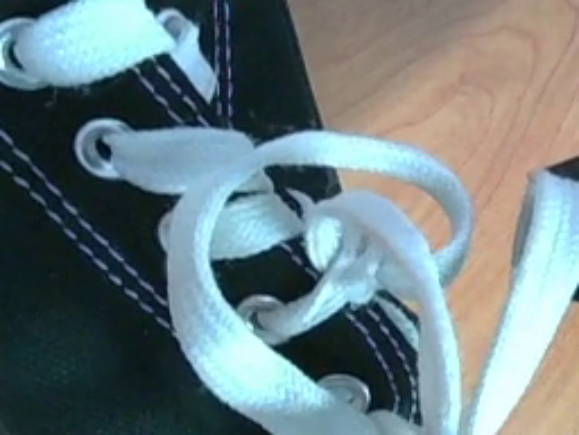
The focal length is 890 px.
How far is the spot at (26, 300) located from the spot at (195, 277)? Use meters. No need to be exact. 0.03 meters
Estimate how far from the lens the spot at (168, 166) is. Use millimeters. 125 millimeters
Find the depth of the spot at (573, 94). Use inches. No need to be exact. 11 inches
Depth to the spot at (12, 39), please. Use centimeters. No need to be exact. 12 centimeters
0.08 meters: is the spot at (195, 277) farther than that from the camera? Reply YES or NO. YES
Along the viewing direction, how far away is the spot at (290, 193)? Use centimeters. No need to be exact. 14 centimeters
